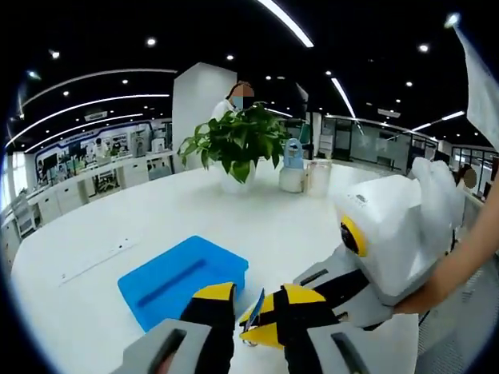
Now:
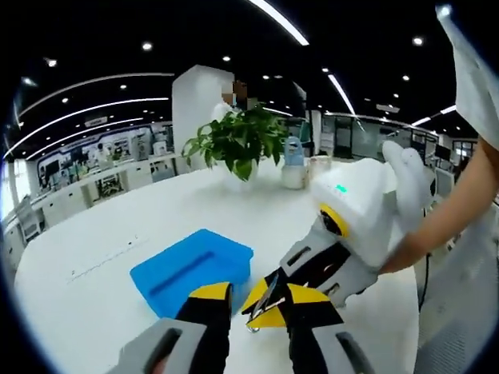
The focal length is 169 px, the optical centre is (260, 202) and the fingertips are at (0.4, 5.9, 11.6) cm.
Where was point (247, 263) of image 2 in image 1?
[242, 275]
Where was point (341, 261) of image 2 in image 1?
[357, 289]
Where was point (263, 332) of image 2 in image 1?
[259, 348]
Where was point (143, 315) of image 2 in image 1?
[131, 327]
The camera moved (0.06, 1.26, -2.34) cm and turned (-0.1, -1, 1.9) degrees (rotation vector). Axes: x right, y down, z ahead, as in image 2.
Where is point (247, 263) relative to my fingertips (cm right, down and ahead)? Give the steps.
In image 1: (242, 275)
Lens distortion: too large to triangulate
Depth by eye ~ 24.7 cm
Right of the camera ~ -2.0 cm
Down from the camera ~ 9.4 cm
From the fingertips = (right, down, depth) - fingertips = (-2.0, 9.4, 24.7) - (0.4, 5.9, 11.6) = (-2.4, 3.5, 13.1) cm
Is that point where the fingertips would close? no
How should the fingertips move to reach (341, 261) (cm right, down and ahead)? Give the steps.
In image 1: (357, 289)
Lens distortion: too large to triangulate
Depth by eye ~ 13.6 cm
Right of the camera ~ 7.4 cm
Down from the camera ~ 5.5 cm
From the fingertips = (right, down, depth) - fingertips = (7.4, 5.5, 13.6) - (0.4, 5.9, 11.6) = (7.0, -0.4, 2.0) cm
Is that point where the fingertips would close? no
